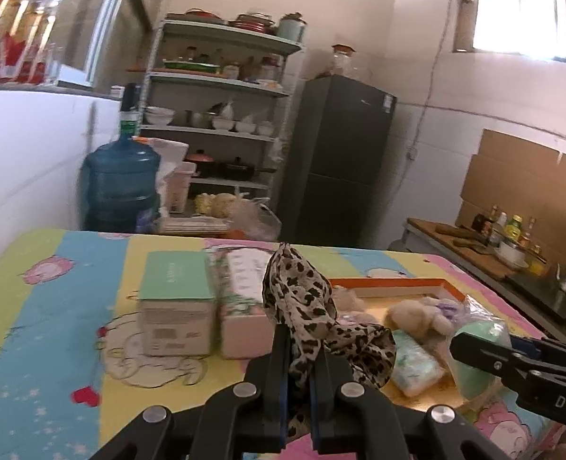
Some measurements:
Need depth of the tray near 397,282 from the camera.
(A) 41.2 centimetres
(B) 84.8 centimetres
A

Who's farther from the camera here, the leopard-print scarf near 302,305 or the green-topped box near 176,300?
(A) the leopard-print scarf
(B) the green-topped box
B

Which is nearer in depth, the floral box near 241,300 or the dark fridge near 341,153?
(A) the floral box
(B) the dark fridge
A

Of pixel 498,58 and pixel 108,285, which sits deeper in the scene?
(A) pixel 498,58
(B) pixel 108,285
A

